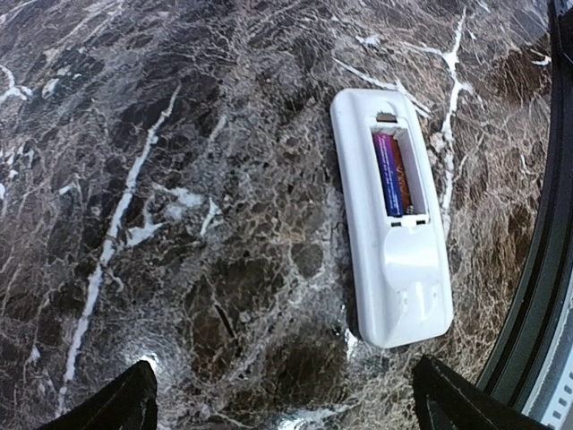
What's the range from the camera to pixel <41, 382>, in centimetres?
11.6 centimetres

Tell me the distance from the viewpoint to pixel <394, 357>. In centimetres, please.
13.8 centimetres

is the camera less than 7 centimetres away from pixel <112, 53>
No

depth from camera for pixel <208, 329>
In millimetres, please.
134 millimetres

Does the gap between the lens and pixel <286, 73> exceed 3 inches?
Yes

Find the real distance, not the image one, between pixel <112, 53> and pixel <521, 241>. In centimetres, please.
30.0 centimetres

